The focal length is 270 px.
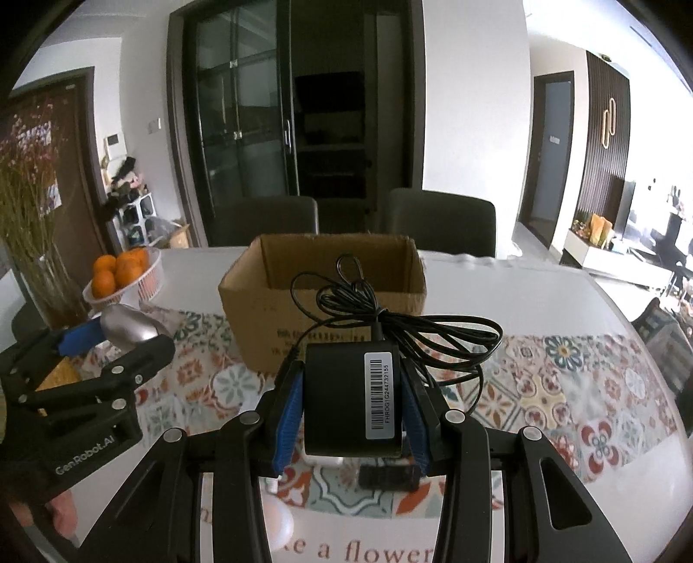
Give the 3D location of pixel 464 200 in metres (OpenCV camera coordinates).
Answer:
(0.361, -0.311, 0.752)

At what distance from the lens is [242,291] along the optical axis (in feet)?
0.892

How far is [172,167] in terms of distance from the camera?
135.8 centimetres

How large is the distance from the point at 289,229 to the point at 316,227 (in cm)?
8.0

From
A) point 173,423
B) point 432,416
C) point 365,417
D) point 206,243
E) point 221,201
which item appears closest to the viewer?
point 432,416

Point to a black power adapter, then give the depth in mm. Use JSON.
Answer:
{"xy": [352, 401], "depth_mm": 103}

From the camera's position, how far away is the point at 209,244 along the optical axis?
70.83 inches

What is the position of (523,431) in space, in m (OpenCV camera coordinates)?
(0.055, 0.043, 0.064)

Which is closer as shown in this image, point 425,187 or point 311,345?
point 311,345

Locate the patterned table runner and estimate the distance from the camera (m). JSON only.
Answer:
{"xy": [562, 390], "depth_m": 0.305}

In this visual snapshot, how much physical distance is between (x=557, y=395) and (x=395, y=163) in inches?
58.71

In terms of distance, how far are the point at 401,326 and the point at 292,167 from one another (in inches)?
61.78

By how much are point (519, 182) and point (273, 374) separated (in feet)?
5.119

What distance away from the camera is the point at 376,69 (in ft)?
3.686

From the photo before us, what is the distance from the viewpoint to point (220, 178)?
1531 millimetres

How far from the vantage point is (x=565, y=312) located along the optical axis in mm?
455

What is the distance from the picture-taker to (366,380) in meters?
0.106

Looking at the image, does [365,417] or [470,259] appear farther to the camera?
[470,259]

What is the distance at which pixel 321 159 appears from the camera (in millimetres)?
1929
